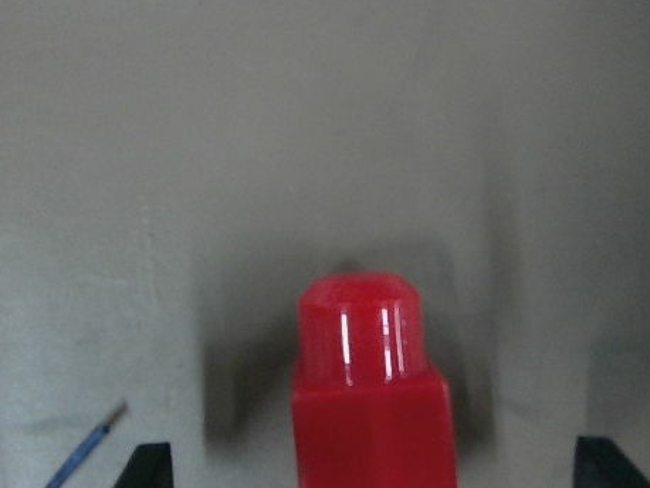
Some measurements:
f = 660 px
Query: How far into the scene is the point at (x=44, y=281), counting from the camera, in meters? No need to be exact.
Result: Approximately 0.16 m
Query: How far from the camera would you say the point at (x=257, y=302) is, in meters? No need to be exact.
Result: Approximately 0.16 m
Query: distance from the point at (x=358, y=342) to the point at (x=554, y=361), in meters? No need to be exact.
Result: Approximately 0.06 m
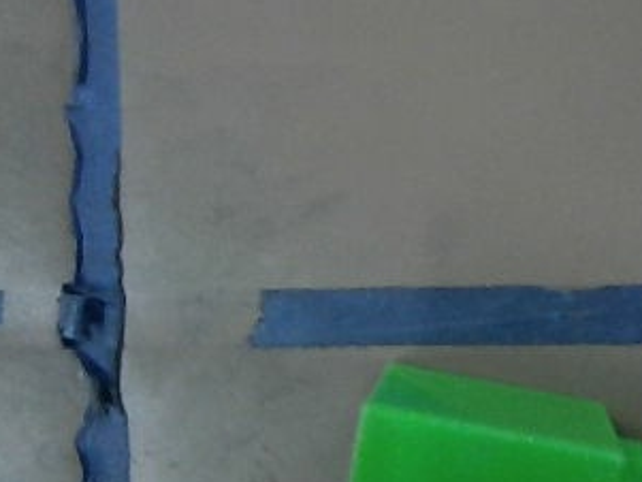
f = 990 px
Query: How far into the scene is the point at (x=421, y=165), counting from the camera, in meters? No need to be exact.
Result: Approximately 0.17 m
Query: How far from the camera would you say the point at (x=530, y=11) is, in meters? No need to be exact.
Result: Approximately 0.16 m
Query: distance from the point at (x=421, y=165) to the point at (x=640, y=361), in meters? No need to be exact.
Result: Approximately 0.05 m
